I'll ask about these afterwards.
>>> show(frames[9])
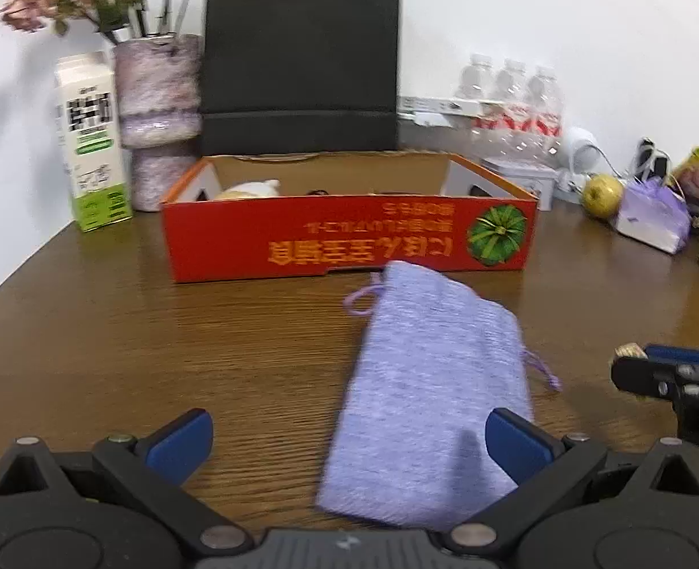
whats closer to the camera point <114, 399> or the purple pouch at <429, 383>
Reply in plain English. The closer one is the purple pouch at <429, 383>.
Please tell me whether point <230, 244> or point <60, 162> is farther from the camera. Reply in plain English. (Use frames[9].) The farther one is point <60, 162>.
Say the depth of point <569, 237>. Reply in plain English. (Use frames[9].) Maybe 49.3 cm.
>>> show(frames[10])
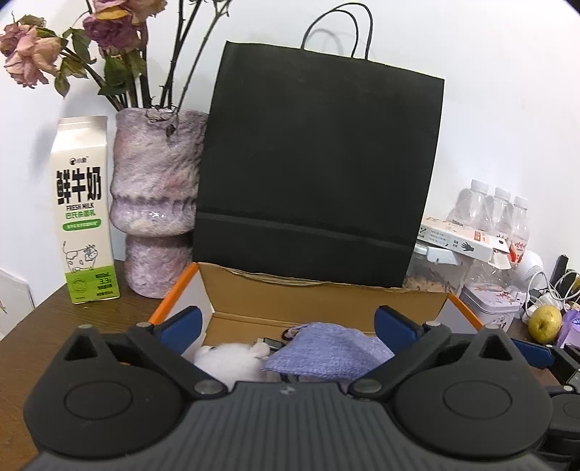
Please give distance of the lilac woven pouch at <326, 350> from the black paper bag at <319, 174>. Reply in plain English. I'd say 18.3 cm.
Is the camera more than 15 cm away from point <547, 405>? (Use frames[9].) Yes
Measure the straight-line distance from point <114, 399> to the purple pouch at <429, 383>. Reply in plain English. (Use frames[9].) 17.9 cm or so.
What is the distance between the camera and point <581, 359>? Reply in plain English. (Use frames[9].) The camera is 26.3 cm from point <581, 359>.
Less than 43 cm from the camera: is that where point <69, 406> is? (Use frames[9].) Yes
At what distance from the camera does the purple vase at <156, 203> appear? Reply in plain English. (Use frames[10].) The camera is 27.6 cm from the purple vase at <156, 203>.
